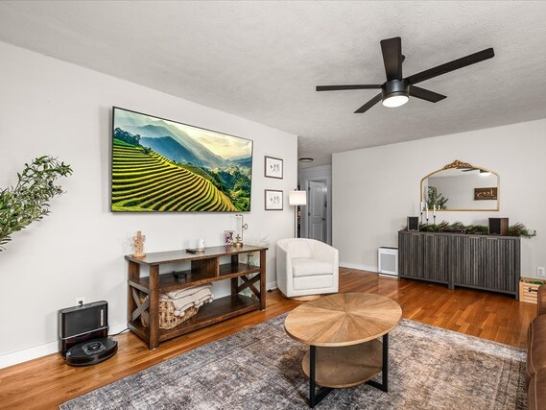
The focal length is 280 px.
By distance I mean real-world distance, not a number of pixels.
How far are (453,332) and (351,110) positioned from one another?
2.76 metres

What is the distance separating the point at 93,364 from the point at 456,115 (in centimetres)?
490

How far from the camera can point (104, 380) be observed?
6.85 feet

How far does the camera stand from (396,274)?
511cm

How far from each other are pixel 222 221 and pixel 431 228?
11.6ft

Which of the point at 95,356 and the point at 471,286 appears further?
the point at 471,286

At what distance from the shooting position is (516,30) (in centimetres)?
197

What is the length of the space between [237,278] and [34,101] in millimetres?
2762

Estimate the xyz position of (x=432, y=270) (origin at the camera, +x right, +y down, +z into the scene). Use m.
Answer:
(2.64, 1.08, 4.57)

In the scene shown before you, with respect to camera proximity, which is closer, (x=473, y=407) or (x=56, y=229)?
(x=473, y=407)

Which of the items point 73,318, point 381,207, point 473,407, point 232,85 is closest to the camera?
point 473,407

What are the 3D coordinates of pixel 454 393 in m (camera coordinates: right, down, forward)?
(1.21, 1.26, 1.84)

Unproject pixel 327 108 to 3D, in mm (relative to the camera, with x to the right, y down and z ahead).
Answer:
(697, -1225, 3557)

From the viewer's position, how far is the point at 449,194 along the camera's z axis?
4.78 m

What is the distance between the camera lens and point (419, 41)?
2130 millimetres

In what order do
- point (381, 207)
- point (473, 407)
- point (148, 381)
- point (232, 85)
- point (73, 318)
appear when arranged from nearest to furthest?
1. point (473, 407)
2. point (148, 381)
3. point (73, 318)
4. point (232, 85)
5. point (381, 207)

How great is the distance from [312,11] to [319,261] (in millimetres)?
3017

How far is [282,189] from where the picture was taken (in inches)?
184

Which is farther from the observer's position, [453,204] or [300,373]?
[453,204]

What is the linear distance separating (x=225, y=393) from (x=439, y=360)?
1.70 m

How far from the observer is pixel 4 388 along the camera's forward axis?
205cm

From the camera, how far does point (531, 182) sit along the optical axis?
404cm

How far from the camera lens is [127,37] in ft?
7.24
